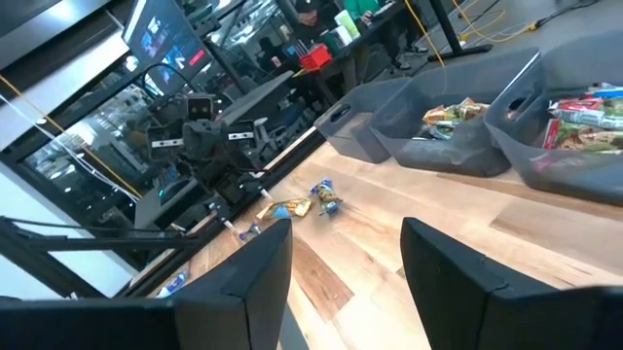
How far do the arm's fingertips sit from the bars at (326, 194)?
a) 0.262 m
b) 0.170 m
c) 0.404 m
c
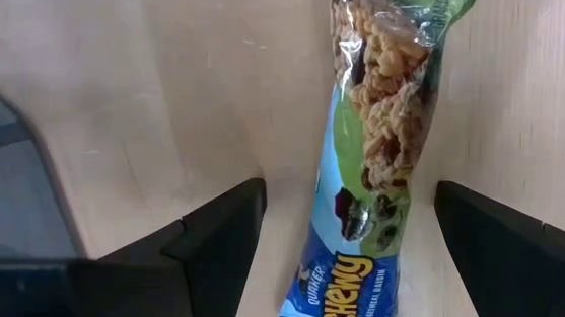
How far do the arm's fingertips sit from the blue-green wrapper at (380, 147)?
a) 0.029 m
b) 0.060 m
a
